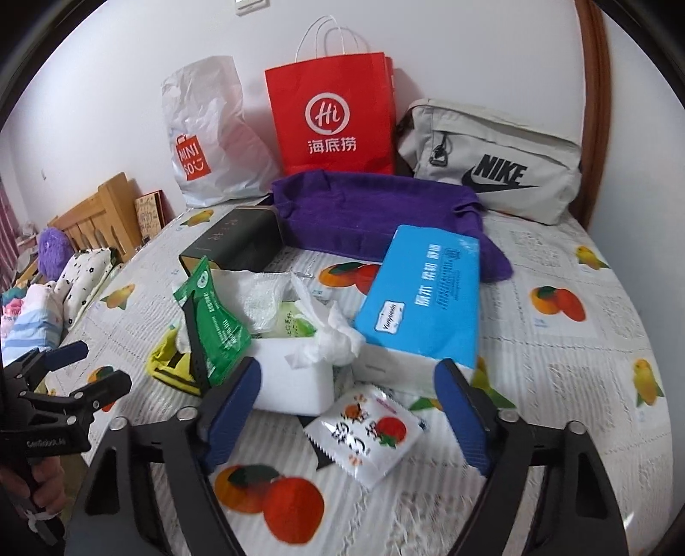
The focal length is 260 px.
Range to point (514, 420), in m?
Its depth is about 0.06 metres.
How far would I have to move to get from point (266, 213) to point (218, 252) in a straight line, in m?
They're about 0.09 metres apart.
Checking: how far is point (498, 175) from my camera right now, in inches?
Roughly 14 inches.
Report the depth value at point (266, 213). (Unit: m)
Point (266, 213) sits about 0.31 metres away.
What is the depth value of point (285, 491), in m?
Estimated at 0.14 metres.
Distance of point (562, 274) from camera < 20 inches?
yes
